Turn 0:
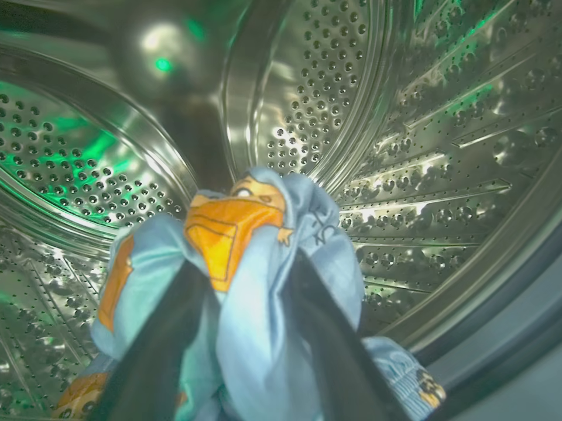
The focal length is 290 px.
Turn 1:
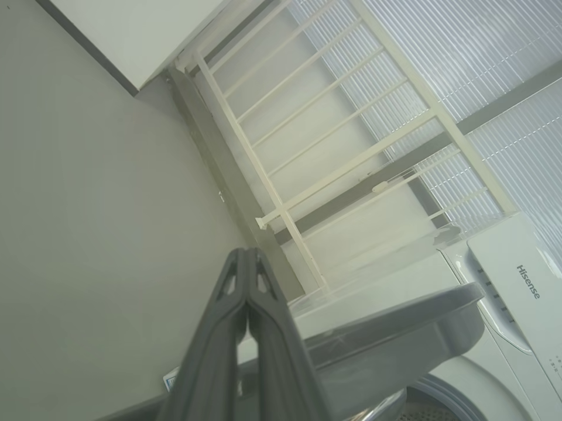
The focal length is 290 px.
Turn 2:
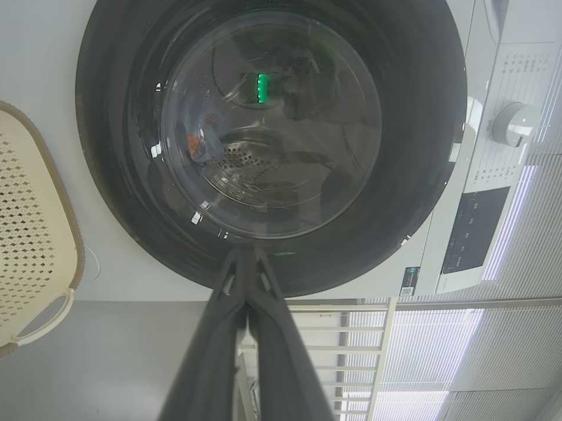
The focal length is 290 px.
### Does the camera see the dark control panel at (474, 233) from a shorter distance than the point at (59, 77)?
No

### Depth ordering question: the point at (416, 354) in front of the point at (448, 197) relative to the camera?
No

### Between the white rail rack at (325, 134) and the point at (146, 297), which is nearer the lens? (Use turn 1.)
point at (146, 297)

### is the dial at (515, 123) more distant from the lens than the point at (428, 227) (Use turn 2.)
No

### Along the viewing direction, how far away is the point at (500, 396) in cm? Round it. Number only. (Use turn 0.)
11

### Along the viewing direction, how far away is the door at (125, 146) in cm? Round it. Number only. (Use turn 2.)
37

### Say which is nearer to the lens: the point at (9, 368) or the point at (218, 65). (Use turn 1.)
point at (9, 368)

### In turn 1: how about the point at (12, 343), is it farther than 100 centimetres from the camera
No

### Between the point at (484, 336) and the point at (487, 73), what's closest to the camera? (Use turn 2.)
point at (487, 73)

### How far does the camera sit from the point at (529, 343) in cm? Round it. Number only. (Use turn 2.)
81

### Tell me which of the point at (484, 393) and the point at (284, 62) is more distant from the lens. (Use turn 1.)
point at (284, 62)

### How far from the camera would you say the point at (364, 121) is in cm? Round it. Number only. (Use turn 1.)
139

